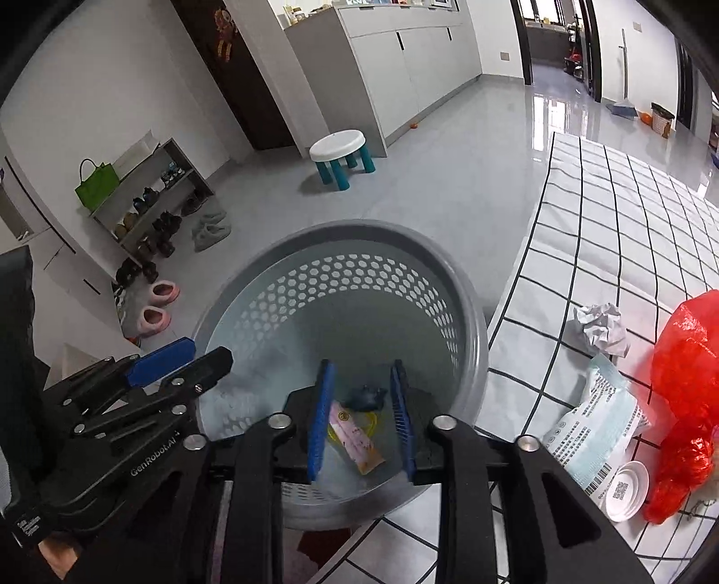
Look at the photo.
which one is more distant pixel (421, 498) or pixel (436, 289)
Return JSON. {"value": "pixel (436, 289)"}
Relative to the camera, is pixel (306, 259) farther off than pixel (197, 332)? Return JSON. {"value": true}
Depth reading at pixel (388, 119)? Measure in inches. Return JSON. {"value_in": 47.2}
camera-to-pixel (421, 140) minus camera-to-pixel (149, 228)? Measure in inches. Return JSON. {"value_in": -12.1}
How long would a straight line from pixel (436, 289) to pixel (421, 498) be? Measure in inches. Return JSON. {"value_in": 6.4}
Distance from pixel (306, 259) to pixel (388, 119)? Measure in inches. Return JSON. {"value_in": 51.4}
